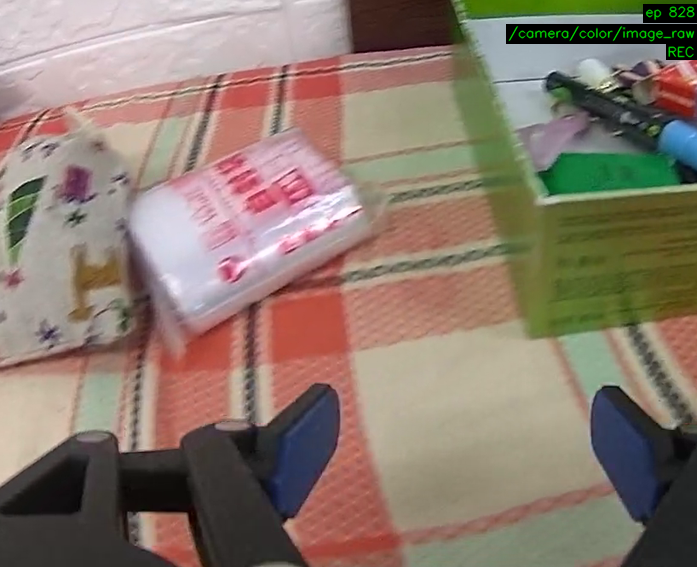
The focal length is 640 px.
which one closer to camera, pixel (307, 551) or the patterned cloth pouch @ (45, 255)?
pixel (307, 551)

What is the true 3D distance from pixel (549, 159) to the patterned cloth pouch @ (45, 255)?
approx 0.231 metres

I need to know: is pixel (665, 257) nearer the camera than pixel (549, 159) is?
yes

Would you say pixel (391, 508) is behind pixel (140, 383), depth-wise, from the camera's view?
no

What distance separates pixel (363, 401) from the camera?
Close to 0.234 metres.

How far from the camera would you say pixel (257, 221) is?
About 0.264 metres from the camera.

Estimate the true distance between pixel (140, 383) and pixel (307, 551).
Just about 0.100 metres.

